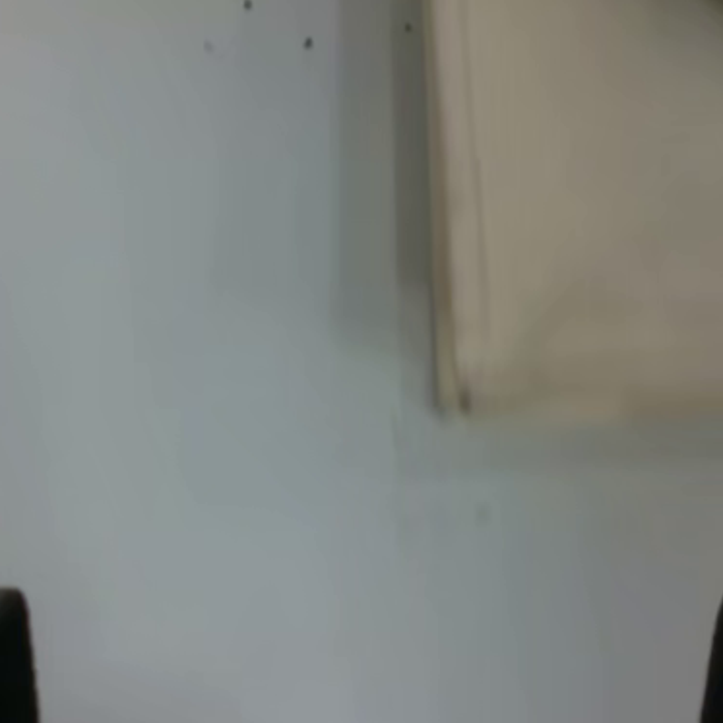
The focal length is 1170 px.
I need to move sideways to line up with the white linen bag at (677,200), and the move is 10.7 cm right.
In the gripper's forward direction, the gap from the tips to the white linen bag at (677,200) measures 26.8 cm.
